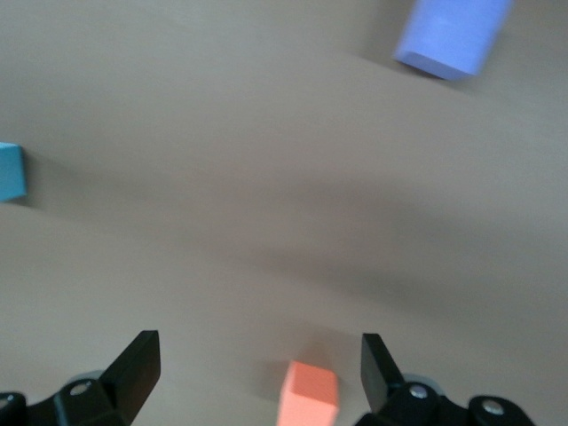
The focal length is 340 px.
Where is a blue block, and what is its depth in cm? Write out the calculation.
Position in the image: (10, 171)
Edge pixels: (13, 144), (13, 199)
Apparent size = 199 - 144 = 55 px
Physical size ≈ 6.6 cm
Depth = focal length · physical size / apparent size = 340 · 6.6 / 55 = 40.8 cm
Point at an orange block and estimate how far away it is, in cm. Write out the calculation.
Position in the image: (308, 394)
Edge pixels: (280, 393), (338, 393)
Apparent size = 338 - 280 = 58 px
Physical size ≈ 7.4 cm
Depth = focal length · physical size / apparent size = 340 · 7.4 / 58 = 43.4 cm
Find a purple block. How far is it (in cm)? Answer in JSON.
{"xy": [454, 35], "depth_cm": 28.6}
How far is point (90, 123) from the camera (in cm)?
39.1
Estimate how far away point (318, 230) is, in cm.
40.8
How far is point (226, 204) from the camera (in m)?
0.407
